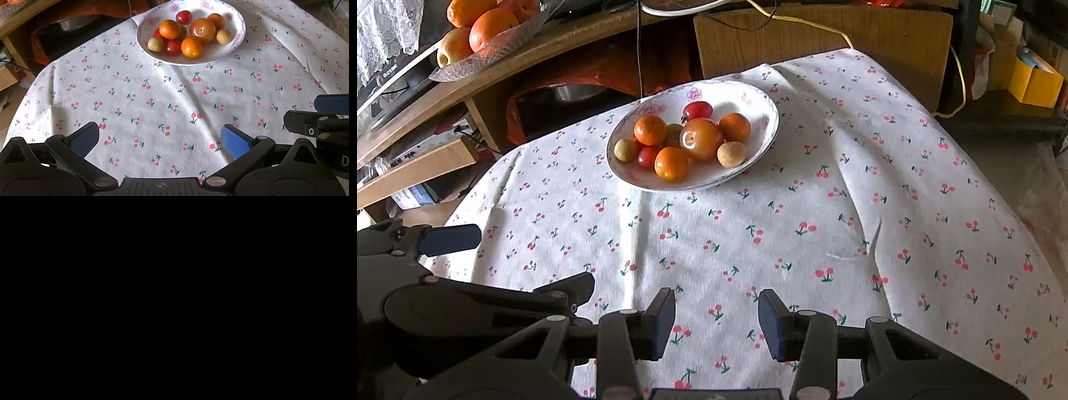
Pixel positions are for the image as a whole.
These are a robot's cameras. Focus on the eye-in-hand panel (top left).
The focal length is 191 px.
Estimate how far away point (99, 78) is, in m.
0.31
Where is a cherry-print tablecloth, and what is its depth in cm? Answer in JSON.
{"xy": [162, 93], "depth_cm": 26.5}
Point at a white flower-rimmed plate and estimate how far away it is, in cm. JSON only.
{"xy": [238, 22], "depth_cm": 28.3}
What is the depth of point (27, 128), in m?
0.28
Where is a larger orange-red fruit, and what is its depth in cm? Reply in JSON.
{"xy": [203, 30], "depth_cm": 27.0}
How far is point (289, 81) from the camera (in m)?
0.23
